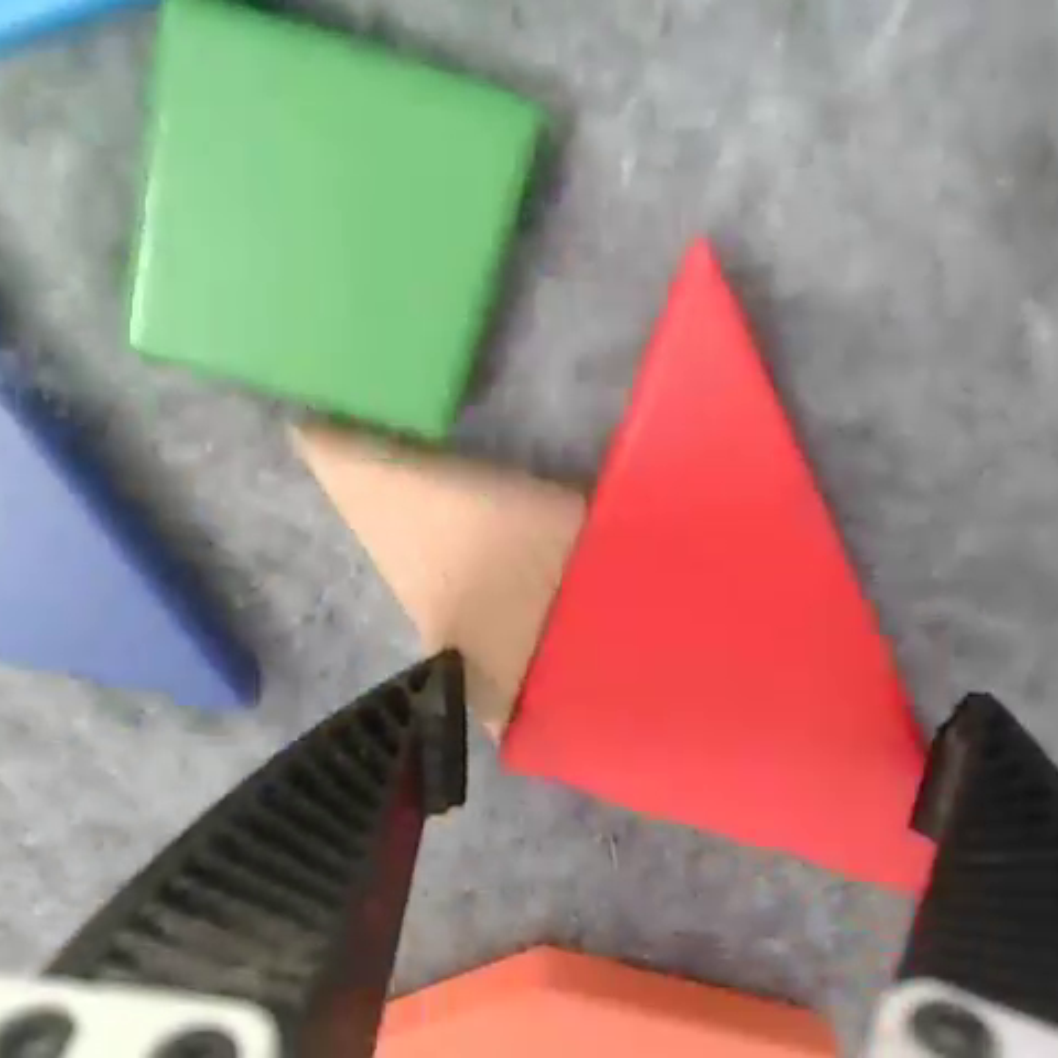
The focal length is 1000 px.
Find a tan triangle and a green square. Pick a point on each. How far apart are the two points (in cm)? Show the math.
Tan triangle: at (466, 538), depth ≈ 11.6 cm
Green square: at (338, 181), depth ≈ 9.5 cm
Difference across the image ≈ 3.6 cm
Depth difference = 11.6 - 9.5 = 2.1 cm
Straight-line distance = √(difference across the image² + depth difference²) = √(3.6² + 2.1²) = 4.2 cm
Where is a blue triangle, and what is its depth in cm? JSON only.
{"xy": [1, 549], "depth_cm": 11.4}
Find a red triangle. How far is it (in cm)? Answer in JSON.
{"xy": [715, 688], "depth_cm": 11.7}
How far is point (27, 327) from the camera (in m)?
0.112
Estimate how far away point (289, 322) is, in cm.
10.1
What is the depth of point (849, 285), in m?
0.106
